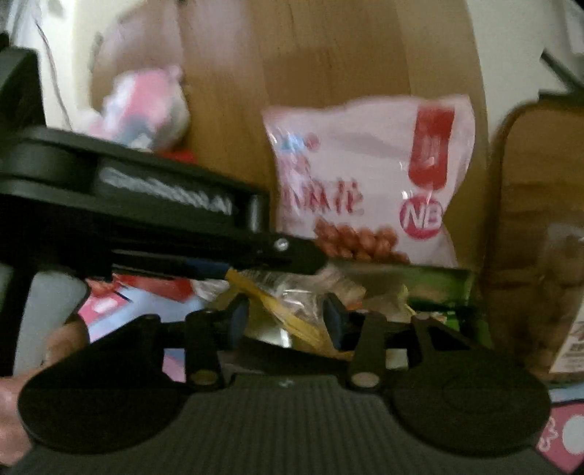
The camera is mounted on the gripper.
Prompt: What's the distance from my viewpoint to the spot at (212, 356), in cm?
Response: Approximately 6.5 centimeters

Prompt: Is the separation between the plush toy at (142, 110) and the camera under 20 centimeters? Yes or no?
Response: No

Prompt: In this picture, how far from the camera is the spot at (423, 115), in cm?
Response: Approximately 22.6 centimeters

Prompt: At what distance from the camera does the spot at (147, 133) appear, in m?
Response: Approximately 0.302 meters

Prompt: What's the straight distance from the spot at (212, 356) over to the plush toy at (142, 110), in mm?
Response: Approximately 345 millimeters

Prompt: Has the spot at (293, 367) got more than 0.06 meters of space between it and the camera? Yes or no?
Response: Yes

